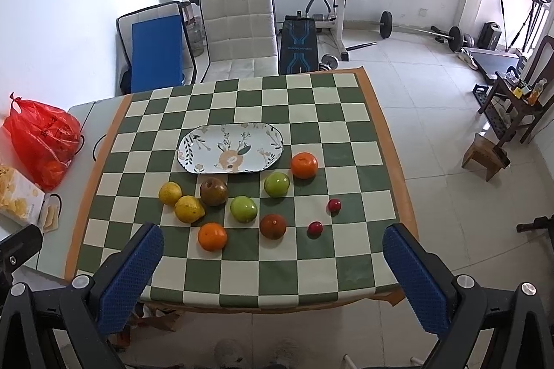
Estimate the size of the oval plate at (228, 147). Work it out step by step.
Actual size ≈ 27.7 cm
Opposite edges: (177, 150), (284, 145)
Size in the image = √((284 − 177)² + (150 − 145)²) = 107 px
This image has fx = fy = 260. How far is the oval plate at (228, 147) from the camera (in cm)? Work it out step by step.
Depth = focal length × actual size / size in the image = 260 × 27.7 / 107 = 67.3 cm
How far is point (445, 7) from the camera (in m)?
2.094
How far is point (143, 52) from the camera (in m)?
1.199
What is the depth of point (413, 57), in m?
2.115
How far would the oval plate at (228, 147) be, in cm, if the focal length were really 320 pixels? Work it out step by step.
Depth = focal length × actual size / size in the image = 320 × 27.7 / 107 = 82.8 cm
